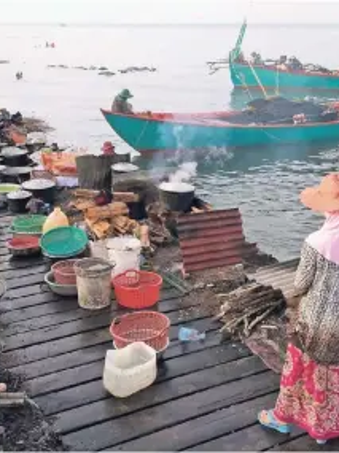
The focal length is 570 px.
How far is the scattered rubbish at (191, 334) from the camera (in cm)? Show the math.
Edge pixels: (177, 334), (205, 334)
True span ≈ 27.9 cm
Apparent span = 205 − 177 = 28 px
Depth = focal length × true span / apparent span = 570 × 27.9 / 28 = 568.0 cm
